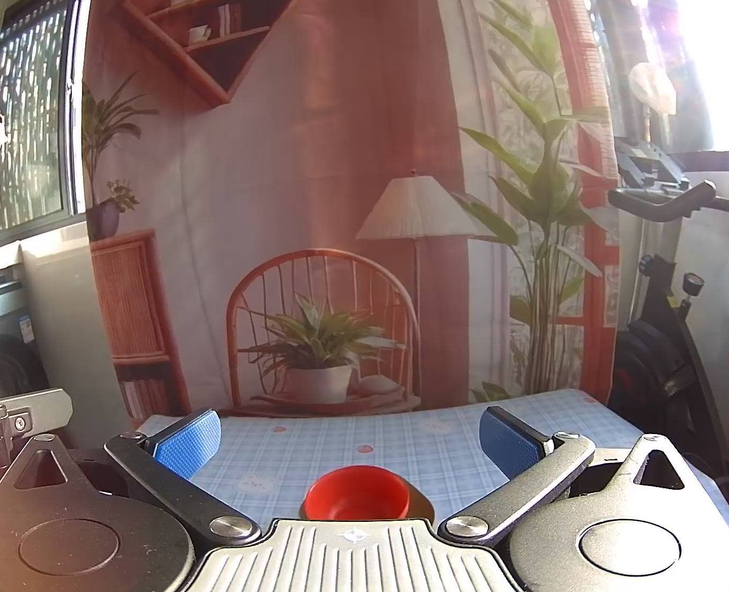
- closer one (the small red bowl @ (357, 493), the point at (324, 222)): small red bowl @ (357, 493)
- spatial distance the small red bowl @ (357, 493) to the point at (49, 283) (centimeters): 142.3
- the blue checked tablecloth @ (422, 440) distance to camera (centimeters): 64.3
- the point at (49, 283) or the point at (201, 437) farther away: point at (49, 283)
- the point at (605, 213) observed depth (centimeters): 77.4
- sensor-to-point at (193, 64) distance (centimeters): 70.0
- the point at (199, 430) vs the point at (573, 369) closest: point at (199, 430)
